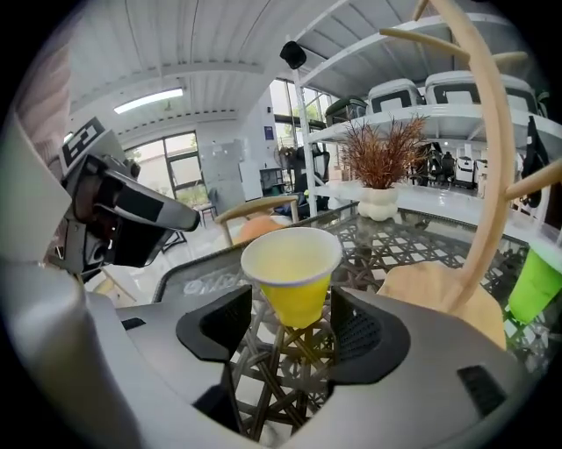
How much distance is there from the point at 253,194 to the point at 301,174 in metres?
2.328

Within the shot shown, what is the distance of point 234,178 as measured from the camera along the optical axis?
3.225 m

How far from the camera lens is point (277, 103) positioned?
3.491m

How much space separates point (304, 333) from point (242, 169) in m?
3.745

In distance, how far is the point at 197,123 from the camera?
2508 millimetres

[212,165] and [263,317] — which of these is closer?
[263,317]

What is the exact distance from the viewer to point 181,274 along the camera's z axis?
0.197 metres

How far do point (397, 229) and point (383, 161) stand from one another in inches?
6.28

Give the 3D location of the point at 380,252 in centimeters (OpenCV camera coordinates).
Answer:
(16.4, 5.1, 20.5)

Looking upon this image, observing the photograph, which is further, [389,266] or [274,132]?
[274,132]

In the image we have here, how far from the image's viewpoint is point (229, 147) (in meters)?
3.010

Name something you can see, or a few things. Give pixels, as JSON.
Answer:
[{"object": "wooden mug tree", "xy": [493, 167]}, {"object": "yellow paper cup", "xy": [291, 274]}, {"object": "green cup", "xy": [535, 285]}]

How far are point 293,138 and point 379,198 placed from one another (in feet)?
15.702

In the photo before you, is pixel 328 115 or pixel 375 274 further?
pixel 328 115

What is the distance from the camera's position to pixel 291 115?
3.855 metres

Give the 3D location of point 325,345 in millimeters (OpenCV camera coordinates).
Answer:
(34, 111, 93)

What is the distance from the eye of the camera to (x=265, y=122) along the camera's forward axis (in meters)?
3.419

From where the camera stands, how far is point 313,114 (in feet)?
14.024
